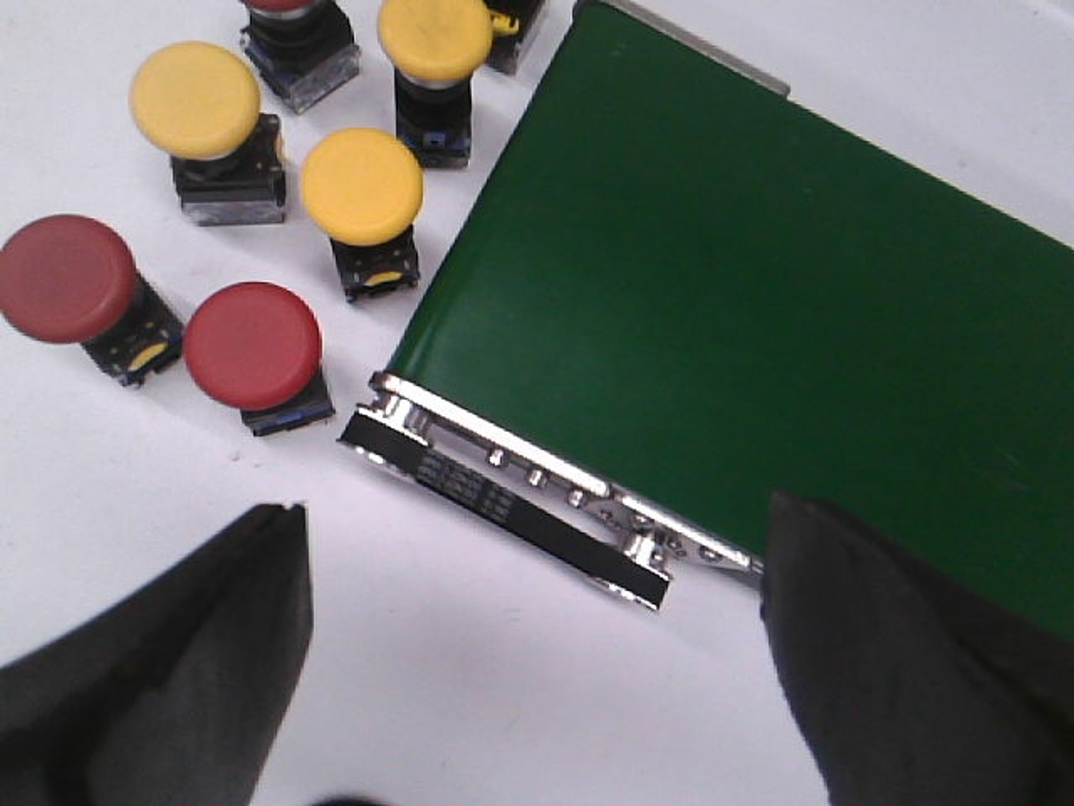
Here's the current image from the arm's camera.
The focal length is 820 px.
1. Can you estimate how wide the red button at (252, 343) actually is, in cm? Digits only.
3.8
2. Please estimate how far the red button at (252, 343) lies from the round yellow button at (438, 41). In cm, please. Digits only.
11.6
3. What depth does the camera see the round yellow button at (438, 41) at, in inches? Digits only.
10.7
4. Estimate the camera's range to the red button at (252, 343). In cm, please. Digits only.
24.2
